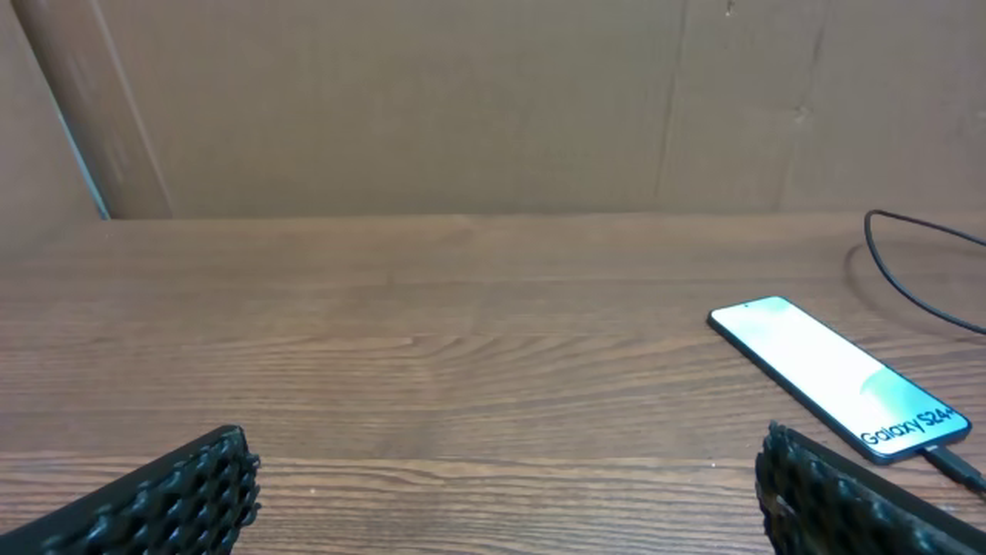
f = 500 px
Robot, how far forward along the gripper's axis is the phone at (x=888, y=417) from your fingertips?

16.9 centimeters

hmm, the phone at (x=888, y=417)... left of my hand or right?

right

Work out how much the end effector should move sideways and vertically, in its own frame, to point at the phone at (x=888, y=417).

right: 24.5 centimeters, down: 14.1 centimeters

